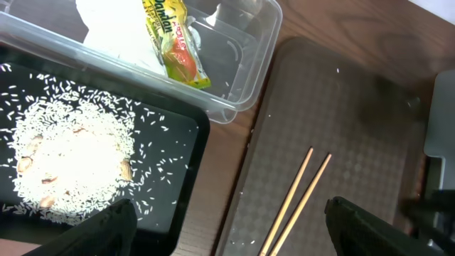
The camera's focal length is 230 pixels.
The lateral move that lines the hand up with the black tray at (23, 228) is 23.4 cm left.
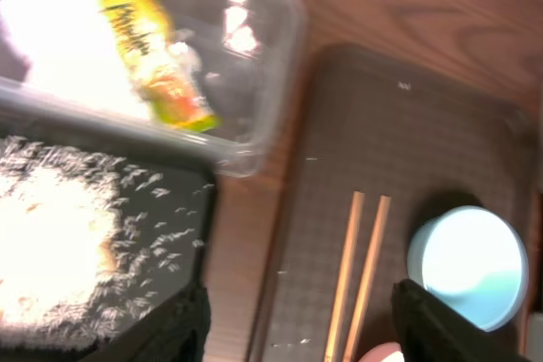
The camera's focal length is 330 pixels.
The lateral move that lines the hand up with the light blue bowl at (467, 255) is 18.6 cm right.
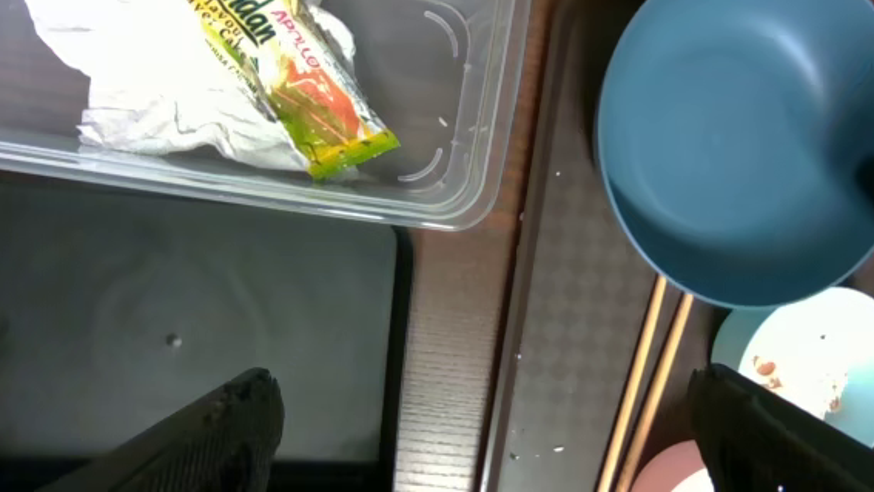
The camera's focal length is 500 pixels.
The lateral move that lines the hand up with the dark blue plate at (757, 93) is 18.2 cm right.
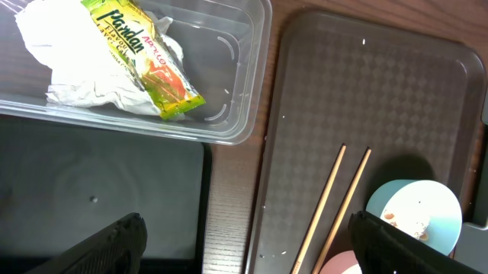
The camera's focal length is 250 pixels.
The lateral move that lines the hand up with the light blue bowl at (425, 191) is 24.1 cm right.
